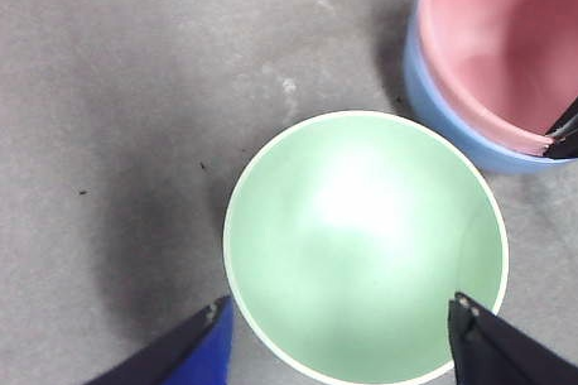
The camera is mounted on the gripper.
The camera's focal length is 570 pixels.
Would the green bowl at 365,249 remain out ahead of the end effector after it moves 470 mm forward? no
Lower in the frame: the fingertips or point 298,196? The fingertips are lower in the frame.
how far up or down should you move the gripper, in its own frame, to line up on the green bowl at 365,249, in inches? The gripper should go 3.4 in down.
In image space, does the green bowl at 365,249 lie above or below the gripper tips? The green bowl at 365,249 appears above the gripper tips in the picture.
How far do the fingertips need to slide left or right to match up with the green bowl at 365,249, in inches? From here, 0.6 in to the right.
